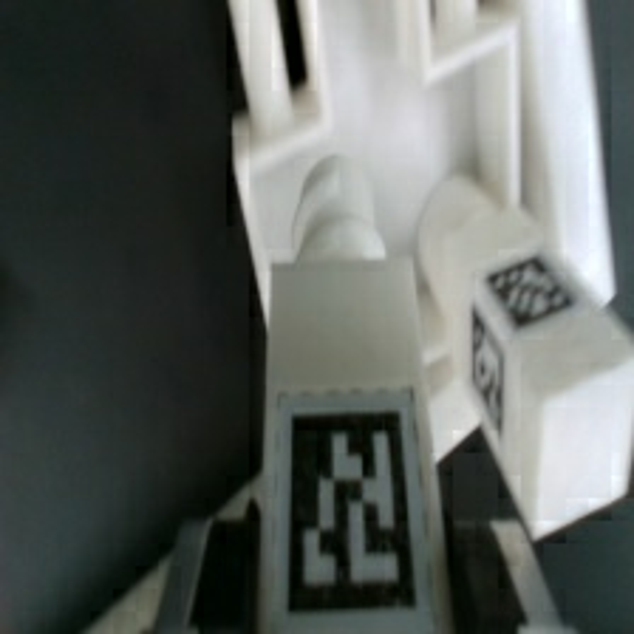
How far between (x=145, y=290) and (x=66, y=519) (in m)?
0.08

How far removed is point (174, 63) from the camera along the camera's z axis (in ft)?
0.55

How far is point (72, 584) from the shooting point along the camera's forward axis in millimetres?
225

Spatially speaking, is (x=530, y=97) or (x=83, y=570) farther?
(x=83, y=570)

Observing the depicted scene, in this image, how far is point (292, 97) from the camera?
6.87 inches

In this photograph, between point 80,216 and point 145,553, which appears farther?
point 145,553

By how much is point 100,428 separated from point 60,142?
7.5 cm

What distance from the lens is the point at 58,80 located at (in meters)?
0.16

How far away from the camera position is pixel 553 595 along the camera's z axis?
0.30m

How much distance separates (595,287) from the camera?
19.4 cm

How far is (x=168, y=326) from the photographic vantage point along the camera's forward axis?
197mm

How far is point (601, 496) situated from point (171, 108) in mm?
168

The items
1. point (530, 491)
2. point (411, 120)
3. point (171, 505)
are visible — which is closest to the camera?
point (530, 491)

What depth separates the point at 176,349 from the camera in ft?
0.66

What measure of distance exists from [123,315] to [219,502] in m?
0.07

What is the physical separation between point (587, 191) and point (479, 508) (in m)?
0.13

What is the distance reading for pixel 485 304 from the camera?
16.0 cm

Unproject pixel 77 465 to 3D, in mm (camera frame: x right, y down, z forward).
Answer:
(-112, 40, 207)

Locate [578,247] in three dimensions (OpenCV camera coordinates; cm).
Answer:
(10.8, -1.5, 18.8)

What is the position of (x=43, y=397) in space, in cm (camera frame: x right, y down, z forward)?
(-12.0, 2.1, 19.5)

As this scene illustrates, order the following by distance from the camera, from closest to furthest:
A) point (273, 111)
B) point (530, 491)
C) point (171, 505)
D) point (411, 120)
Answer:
point (530, 491) < point (273, 111) < point (411, 120) < point (171, 505)

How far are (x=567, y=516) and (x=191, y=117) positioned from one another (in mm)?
154

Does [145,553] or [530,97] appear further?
[145,553]
